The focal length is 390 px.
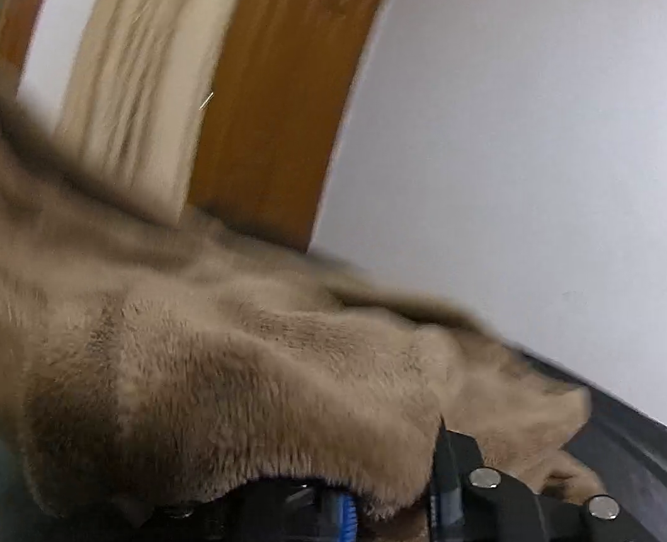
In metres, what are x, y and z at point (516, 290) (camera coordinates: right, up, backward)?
(0.734, -0.071, -1.455)

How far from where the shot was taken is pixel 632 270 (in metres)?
1.162

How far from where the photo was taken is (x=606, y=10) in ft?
3.471

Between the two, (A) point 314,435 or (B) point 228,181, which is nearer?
(A) point 314,435

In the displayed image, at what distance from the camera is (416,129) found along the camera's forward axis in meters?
1.646

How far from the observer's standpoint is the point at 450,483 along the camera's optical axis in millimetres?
70

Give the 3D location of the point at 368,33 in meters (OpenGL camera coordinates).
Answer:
(0.137, 1.229, -1.743)

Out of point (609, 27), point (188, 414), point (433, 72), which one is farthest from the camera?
point (433, 72)

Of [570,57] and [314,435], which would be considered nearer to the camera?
[314,435]

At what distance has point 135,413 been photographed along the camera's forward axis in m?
0.070

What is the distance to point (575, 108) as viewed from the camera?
48.31 inches

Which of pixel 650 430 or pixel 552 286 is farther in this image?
pixel 552 286

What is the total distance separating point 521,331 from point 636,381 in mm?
550

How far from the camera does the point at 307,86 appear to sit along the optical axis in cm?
161.2

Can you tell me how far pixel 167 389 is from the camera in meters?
0.075

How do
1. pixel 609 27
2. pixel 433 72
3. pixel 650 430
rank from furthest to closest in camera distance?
1. pixel 433 72
2. pixel 609 27
3. pixel 650 430

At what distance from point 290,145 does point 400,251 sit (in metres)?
0.693

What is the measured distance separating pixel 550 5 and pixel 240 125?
1.401 meters

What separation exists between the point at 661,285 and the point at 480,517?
157.7cm

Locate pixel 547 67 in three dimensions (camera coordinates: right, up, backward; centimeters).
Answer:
(83.1, 86.0, -127.0)

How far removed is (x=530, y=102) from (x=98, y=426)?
167.7 cm

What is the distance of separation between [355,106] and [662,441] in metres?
1.850

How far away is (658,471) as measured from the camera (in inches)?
9.73
